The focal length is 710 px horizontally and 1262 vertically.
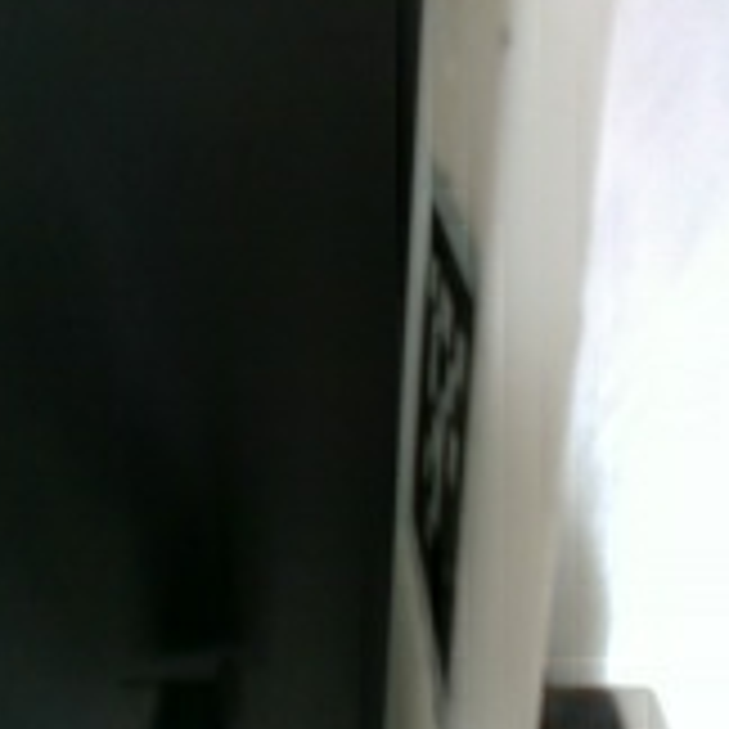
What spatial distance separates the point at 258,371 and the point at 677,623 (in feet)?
0.180

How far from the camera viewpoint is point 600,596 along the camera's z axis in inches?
3.50

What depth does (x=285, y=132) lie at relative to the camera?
0.075 m

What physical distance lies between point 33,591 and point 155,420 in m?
0.020

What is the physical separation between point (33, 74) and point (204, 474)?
0.030 metres

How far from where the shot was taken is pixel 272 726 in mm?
90

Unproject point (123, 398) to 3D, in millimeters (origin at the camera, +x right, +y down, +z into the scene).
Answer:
(-27, 2, 80)

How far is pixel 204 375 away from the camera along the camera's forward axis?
0.262 ft

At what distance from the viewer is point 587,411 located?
0.274 feet

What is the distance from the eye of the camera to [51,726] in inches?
3.45

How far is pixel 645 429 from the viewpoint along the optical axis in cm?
8.5

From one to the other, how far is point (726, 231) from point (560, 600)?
3.0cm

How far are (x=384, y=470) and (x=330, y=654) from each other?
16mm

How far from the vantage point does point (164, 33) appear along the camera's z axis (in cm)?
7.2

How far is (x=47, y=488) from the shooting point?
81 millimetres

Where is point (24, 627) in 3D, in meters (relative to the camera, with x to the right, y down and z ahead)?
(-0.041, 0.018, 0.085)

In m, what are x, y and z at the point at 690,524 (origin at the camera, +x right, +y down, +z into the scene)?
(0.039, 0.011, 0.088)
